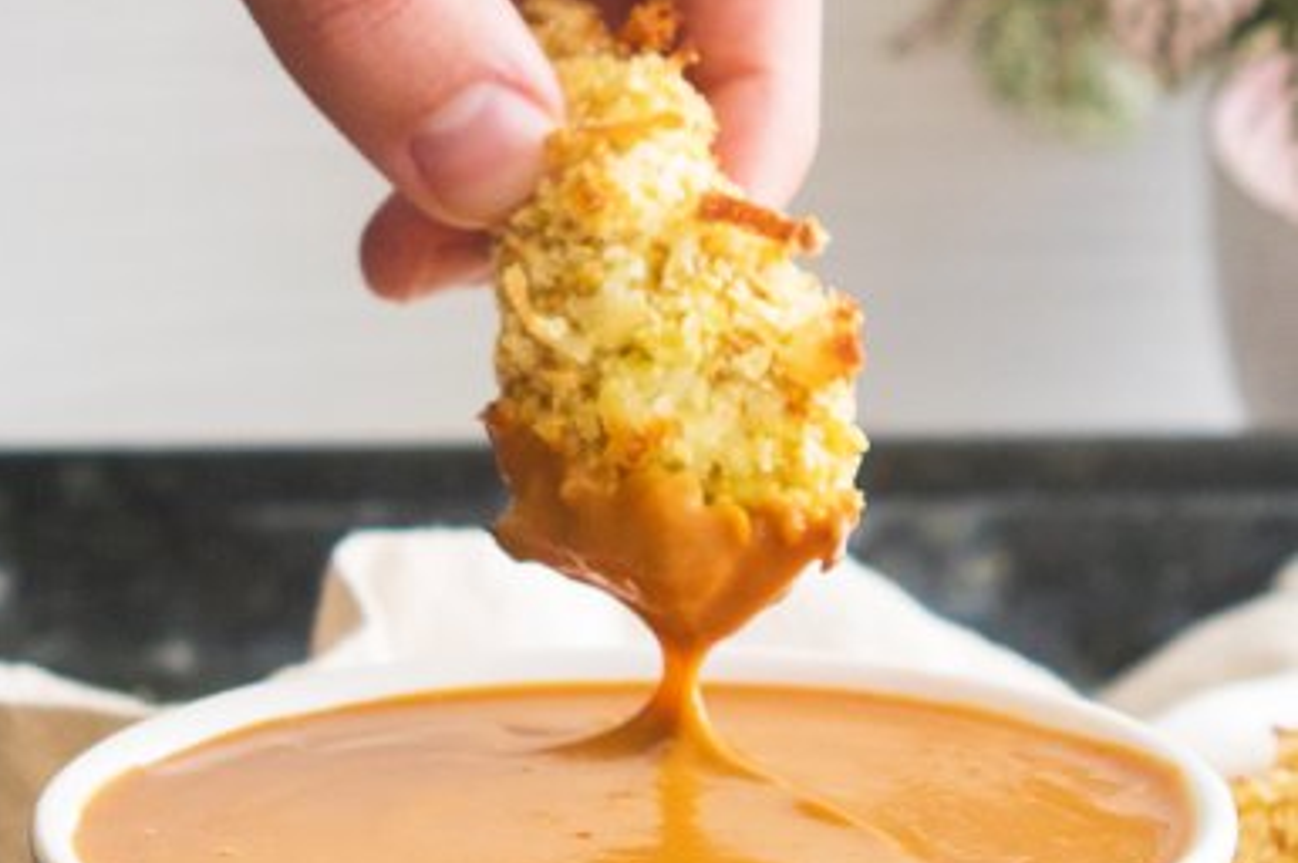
[INFO] pixel (669, 75) distance from viewpoint: 20 inches
[INFO] the dipping sauce at pixel (635, 827) → pixel (153, 817) length: 2 inches
[INFO] pixel (153, 817) camera distance: 19 inches
[INFO] Distance (pixel (669, 75), pixel (628, 160)): 1 inch
[INFO] the dipping sauce camera distance: 19 inches
